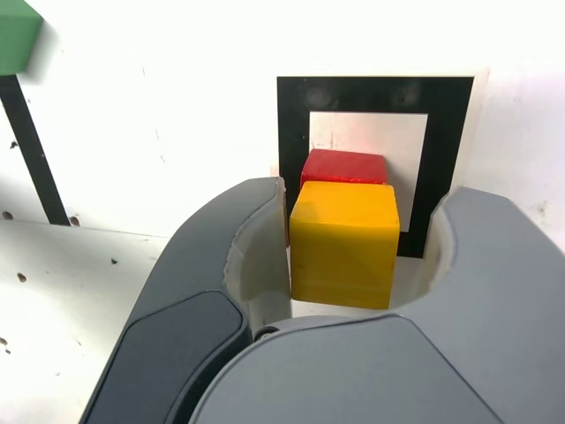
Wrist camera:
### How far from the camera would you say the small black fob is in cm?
no small black fob in this image

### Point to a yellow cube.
column 343, row 252

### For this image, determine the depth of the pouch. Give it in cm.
no pouch visible

